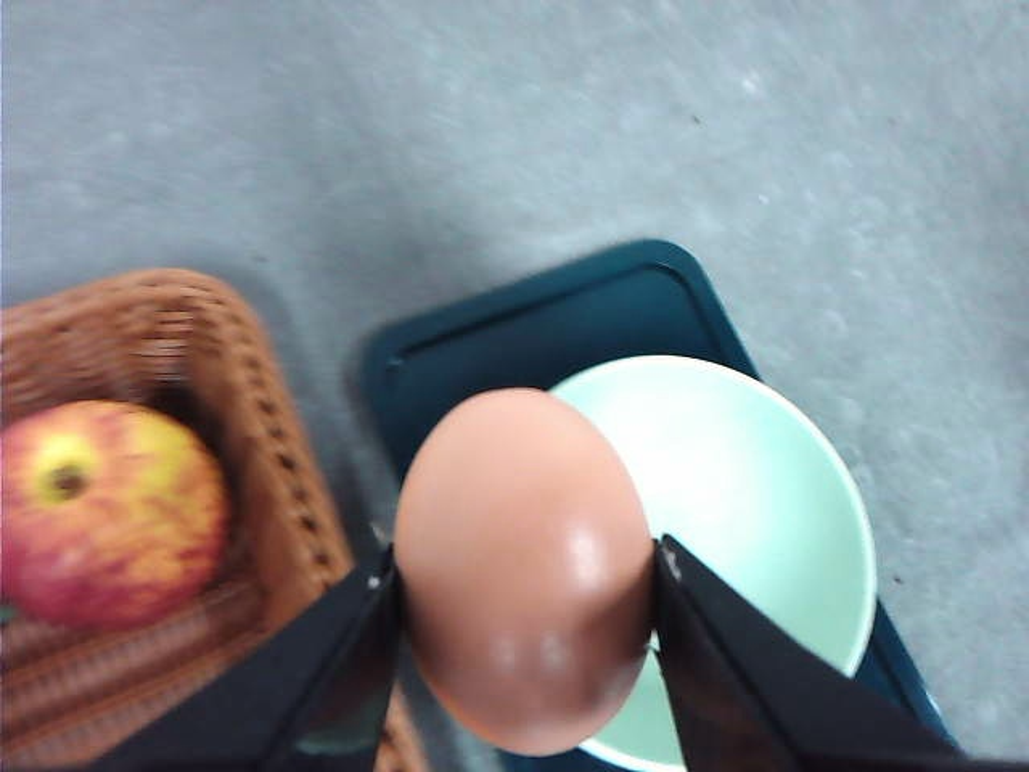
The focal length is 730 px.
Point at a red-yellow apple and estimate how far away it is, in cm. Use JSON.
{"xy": [116, 502], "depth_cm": 21.3}
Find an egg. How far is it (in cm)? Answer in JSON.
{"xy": [523, 547], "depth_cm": 10.7}
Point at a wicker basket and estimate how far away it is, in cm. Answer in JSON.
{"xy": [163, 338], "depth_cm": 26.3}
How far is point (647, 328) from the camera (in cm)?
33.7
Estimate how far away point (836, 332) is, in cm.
35.1
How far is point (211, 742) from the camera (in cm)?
7.2
